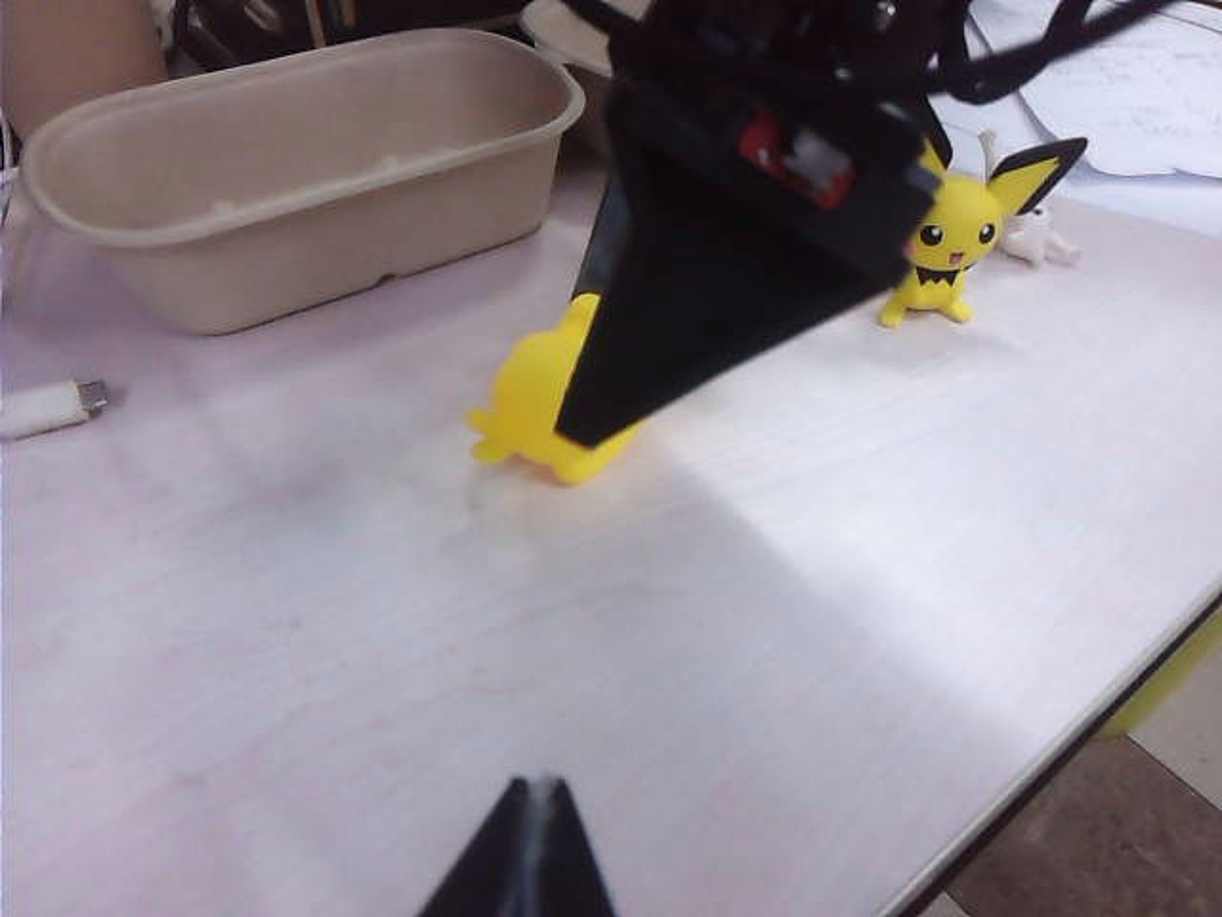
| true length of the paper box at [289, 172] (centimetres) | 15.4 |
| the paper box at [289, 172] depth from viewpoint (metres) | 0.350 |
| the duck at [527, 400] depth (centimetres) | 22.9 |
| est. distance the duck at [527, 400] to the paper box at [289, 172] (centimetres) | 19.1 |
